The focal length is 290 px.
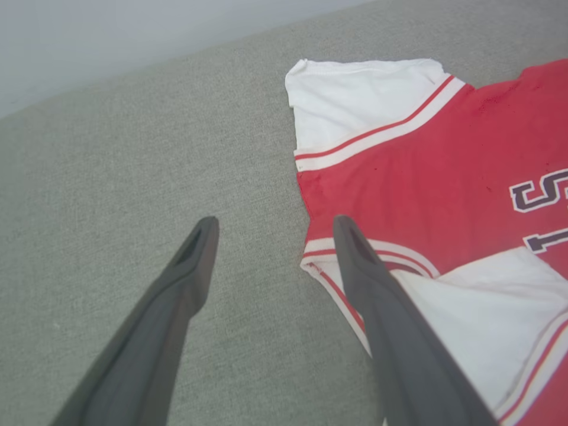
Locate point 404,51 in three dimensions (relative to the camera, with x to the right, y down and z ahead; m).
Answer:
(0.128, -0.172, 0.296)

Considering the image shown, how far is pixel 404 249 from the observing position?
0.662ft

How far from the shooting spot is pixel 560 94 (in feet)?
0.831

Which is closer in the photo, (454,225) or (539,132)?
(454,225)

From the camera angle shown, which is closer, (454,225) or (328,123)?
(454,225)

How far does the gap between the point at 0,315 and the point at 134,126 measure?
0.628 ft

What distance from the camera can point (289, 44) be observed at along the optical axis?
32.3 cm

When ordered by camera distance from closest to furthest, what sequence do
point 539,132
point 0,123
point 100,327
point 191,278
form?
point 191,278 < point 100,327 < point 539,132 < point 0,123

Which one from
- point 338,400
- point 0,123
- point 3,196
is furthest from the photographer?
point 0,123

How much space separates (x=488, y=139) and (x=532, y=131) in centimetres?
4.2

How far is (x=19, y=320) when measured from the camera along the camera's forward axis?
213 mm

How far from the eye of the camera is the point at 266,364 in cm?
18.8

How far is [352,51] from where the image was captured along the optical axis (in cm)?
30.3

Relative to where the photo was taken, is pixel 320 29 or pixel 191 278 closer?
pixel 191 278

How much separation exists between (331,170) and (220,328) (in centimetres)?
14.2

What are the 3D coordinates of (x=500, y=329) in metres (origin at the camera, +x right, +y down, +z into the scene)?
(0.134, 0.073, 0.175)

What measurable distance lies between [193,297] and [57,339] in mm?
192

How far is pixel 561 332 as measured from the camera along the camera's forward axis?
172mm

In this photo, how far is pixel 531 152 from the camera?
9.03 inches

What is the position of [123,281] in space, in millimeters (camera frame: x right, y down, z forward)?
(-118, 51, 216)

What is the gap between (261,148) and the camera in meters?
0.255

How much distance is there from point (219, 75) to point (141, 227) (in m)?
0.183

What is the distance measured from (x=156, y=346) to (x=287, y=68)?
11.77 inches
